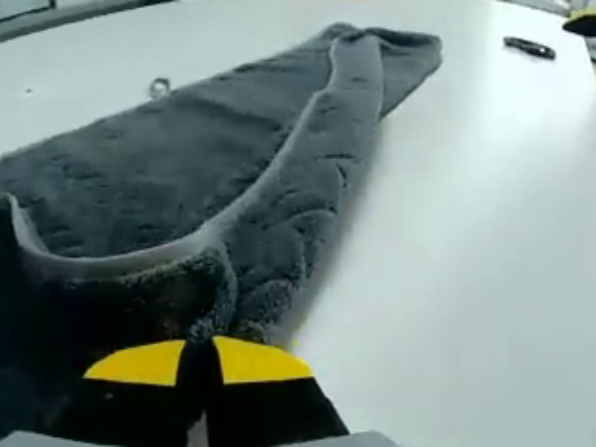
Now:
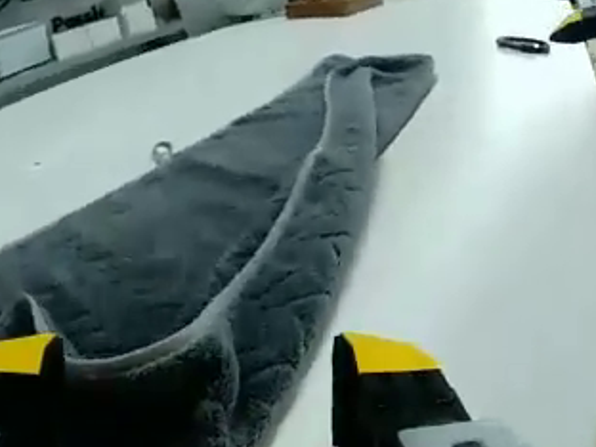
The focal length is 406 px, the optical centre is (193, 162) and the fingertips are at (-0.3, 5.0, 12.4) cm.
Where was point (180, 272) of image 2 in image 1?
[174, 196]
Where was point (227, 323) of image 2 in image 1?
[224, 246]
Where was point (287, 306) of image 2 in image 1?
[287, 221]
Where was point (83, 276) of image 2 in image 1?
[68, 193]
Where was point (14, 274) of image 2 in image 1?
out of view
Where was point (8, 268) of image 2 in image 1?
out of view
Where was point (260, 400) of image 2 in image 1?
[252, 321]
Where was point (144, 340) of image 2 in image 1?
[134, 248]
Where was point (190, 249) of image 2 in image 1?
[186, 175]
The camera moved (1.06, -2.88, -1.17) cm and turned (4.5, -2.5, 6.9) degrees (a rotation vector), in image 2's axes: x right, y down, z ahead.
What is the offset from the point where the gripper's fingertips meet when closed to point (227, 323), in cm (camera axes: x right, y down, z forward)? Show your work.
In image 1: (224, 246)
Lens distortion: too large to triangulate
Estimated depth ~ 17.2 cm
Right of the camera ~ 1.5 cm
Down from the camera ~ 7.2 cm
Offset = (right, down, depth) - fingertips = (1.5, 7.2, 17.2) - (-0.3, 5.0, 12.4) = (1.8, 2.2, 4.8) cm
Between the fingers? no
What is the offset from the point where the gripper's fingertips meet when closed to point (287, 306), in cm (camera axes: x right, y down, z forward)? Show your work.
In image 1: (287, 221)
Lens distortion: too large to triangulate
Estimated depth ~ 18.3 cm
Right of the camera ~ 4.5 cm
Down from the camera ~ 6.9 cm
Offset = (right, down, depth) - fingertips = (4.5, 6.9, 18.3) - (-0.3, 5.0, 12.4) = (4.8, 1.9, 5.9) cm
Between the fingers? no
